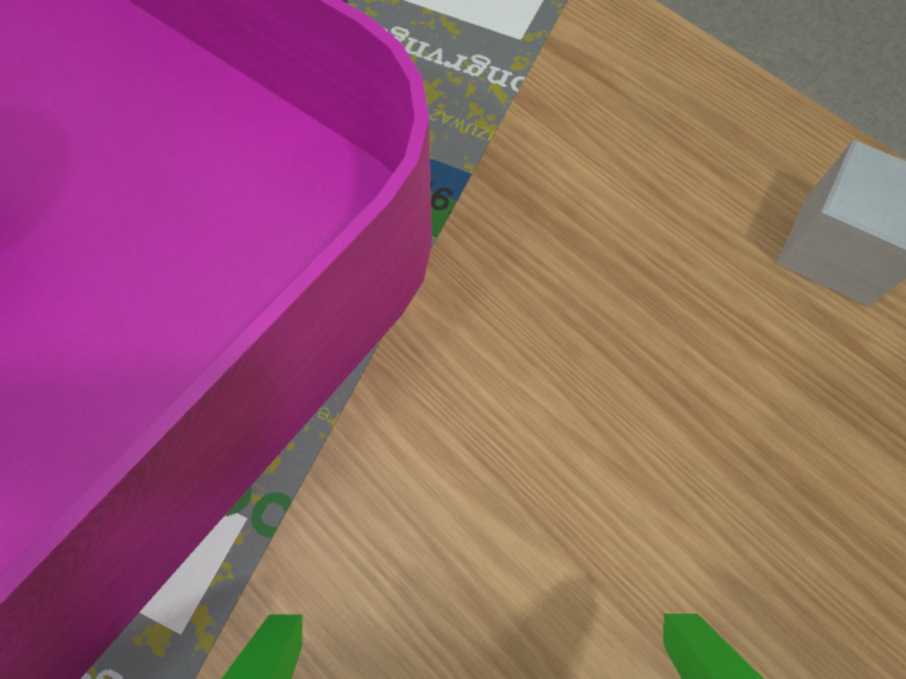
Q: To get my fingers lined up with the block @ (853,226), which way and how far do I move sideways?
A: right by 11.5 cm
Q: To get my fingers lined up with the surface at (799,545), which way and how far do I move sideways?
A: right by 9.4 cm
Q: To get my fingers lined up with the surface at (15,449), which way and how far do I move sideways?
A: left by 13.5 cm
